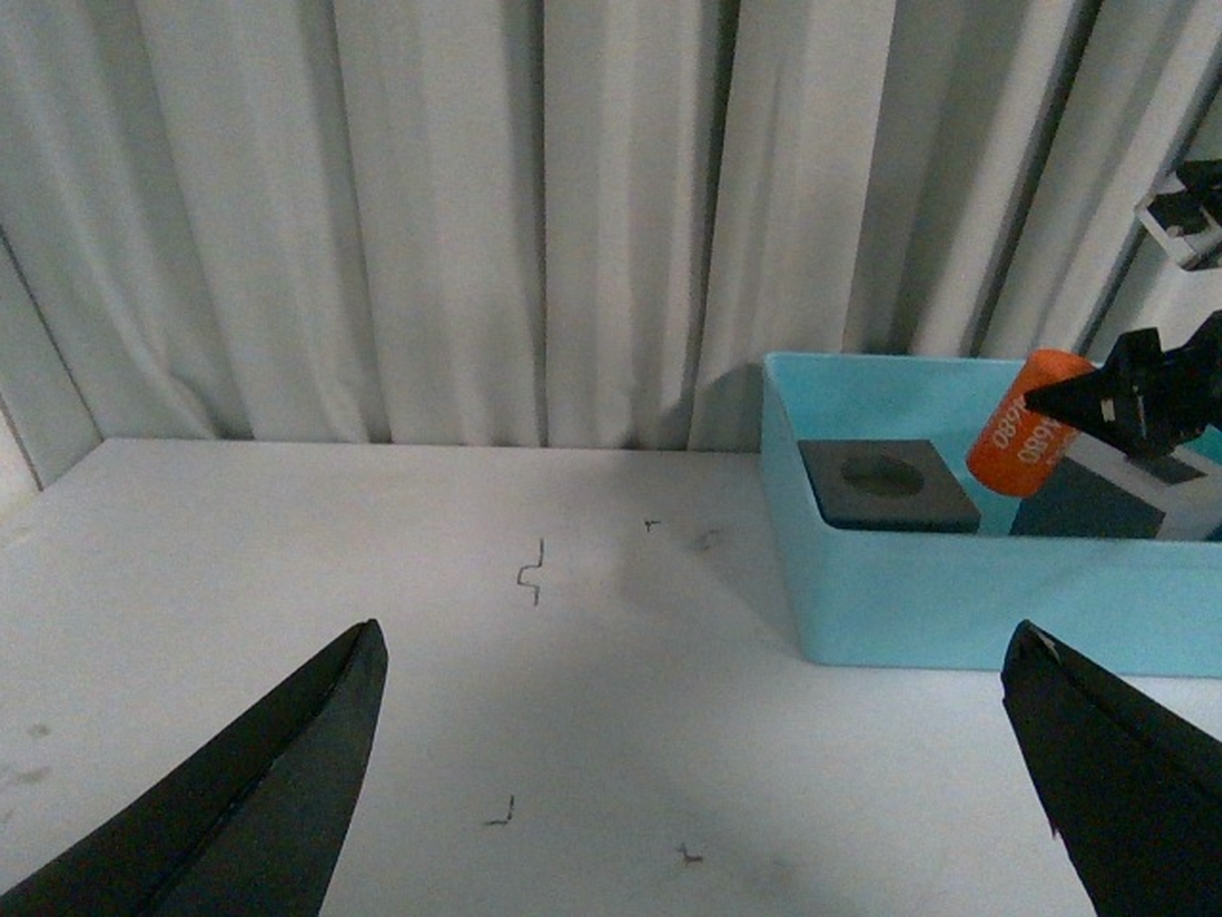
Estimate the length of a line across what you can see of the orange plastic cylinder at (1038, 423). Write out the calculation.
True span ≈ 4.5 cm
Edges: (1001, 400), (1070, 444)
Span in pixels = √((1070 - 1001)² + (444 - 400)²) = 82 px
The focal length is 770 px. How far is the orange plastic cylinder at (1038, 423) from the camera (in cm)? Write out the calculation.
Depth = focal length × true span / span in pixels = 770 × 4.5 / 82 = 42.3 cm
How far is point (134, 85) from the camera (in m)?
0.50
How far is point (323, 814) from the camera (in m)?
0.08
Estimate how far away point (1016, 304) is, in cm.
57.6
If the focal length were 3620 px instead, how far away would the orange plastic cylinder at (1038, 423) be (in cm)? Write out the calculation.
Depth = focal length × true span / span in pixels = 3620 × 4.5 / 82 = 198.7 cm
